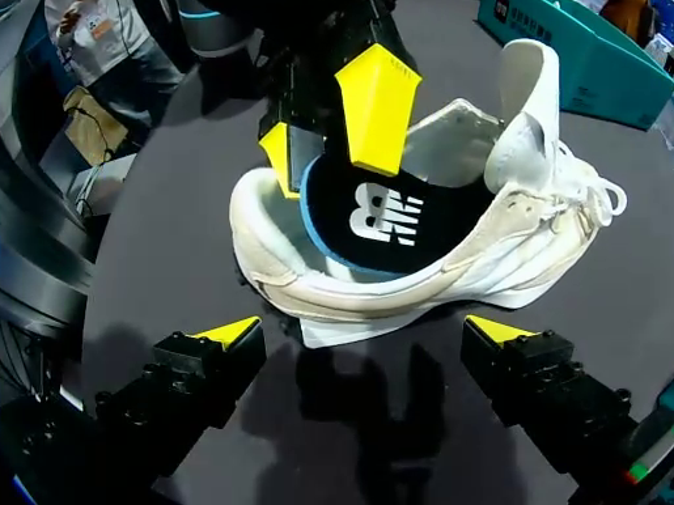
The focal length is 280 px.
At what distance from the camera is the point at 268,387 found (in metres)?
0.18

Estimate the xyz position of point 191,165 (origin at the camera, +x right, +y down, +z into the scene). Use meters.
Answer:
(-0.169, -0.094, 0.277)

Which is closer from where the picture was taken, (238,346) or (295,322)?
(238,346)

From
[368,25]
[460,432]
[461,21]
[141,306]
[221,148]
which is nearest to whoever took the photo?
[368,25]

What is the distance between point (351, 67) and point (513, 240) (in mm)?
100

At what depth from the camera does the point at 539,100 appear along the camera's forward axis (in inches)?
2.58

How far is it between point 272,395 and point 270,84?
0.20 meters

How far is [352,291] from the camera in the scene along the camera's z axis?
0.12 metres

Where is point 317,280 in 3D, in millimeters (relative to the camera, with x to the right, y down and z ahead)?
(-8, 11, 113)

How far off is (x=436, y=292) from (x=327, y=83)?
0.12 metres

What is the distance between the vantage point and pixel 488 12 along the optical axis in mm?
350

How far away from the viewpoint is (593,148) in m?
0.23

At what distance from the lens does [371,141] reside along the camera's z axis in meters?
0.08

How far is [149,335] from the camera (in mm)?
201

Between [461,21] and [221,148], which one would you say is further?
[461,21]

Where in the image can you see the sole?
[443,228]

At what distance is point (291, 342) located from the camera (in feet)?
0.63
